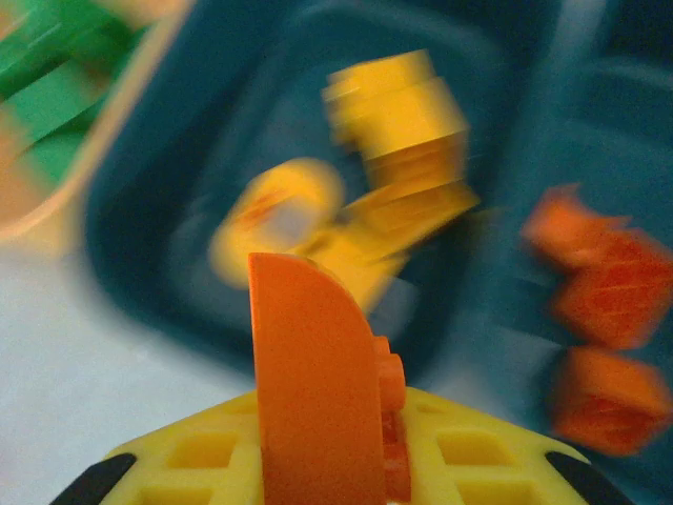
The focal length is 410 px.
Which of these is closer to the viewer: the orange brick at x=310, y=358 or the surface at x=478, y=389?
the orange brick at x=310, y=358
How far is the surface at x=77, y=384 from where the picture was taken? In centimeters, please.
roughly 21.2 centimeters
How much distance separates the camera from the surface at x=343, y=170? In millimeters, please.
roughly 234 millimeters
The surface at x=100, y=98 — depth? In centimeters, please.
roughly 21.5 centimeters
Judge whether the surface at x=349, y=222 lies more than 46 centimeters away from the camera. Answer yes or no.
no
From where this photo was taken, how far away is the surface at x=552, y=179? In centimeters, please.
roughly 22.8 centimeters
